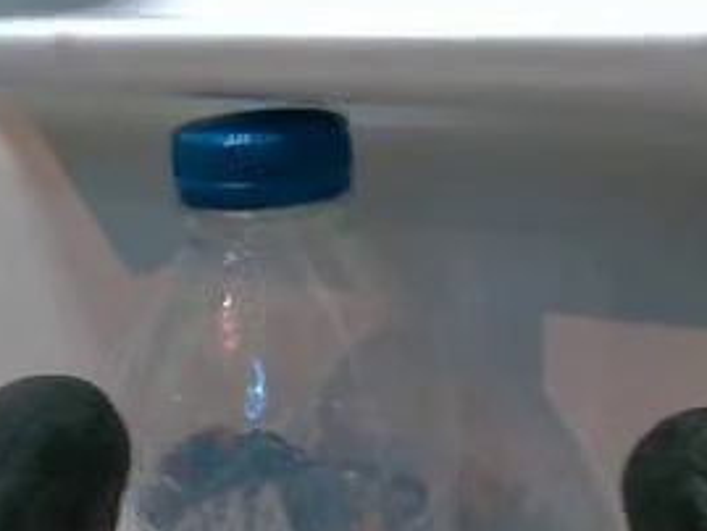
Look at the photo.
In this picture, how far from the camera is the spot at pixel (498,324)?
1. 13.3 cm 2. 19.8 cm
2
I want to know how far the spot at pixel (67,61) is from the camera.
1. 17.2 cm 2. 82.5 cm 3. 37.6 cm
1
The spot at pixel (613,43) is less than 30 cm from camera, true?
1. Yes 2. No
1
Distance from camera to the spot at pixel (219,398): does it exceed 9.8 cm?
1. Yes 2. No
1
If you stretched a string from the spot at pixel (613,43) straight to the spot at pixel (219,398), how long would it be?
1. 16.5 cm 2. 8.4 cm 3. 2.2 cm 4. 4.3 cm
2
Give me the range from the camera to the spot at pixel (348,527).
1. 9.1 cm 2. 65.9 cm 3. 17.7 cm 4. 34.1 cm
3
